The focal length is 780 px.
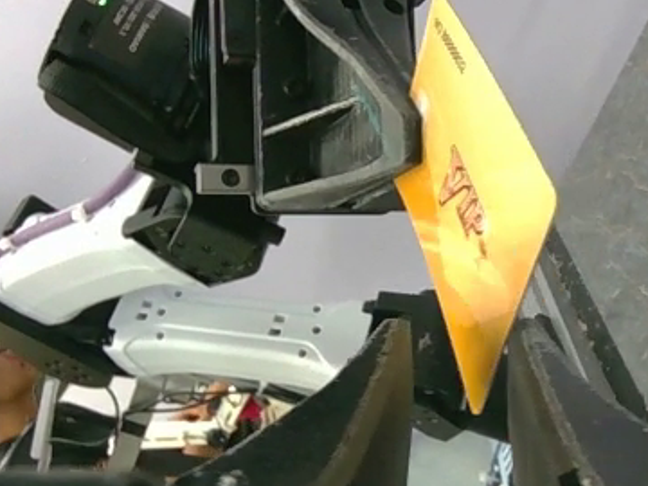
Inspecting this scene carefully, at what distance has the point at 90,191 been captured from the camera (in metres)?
0.84

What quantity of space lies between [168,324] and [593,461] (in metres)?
0.51

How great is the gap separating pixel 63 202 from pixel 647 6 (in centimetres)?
61.1

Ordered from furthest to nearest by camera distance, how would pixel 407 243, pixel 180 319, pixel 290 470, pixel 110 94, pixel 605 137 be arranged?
1. pixel 407 243
2. pixel 605 137
3. pixel 180 319
4. pixel 110 94
5. pixel 290 470

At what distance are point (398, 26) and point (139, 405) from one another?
0.78 meters

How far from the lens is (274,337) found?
21.57 inches

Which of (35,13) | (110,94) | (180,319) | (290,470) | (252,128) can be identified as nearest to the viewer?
(290,470)

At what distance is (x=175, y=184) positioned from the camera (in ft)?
1.28

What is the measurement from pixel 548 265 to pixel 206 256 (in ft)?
1.24

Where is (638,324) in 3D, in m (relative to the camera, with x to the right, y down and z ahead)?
(0.208, 0.055, 0.488)

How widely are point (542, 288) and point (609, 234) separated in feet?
0.35

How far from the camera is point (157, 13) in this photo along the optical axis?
1.107 ft

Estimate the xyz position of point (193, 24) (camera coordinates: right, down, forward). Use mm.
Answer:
(-51, -89, 332)

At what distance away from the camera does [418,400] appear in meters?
0.50

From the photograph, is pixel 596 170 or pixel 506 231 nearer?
pixel 506 231

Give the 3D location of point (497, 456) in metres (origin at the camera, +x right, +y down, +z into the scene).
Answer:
(0.146, 0.180, 0.638)

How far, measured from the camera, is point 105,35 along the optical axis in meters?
0.33

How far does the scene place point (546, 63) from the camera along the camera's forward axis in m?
0.76

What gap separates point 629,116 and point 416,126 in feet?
1.64

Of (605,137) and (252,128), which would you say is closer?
(252,128)

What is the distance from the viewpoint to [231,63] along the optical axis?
0.890 feet

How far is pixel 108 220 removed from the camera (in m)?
0.46

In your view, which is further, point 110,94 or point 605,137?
point 605,137
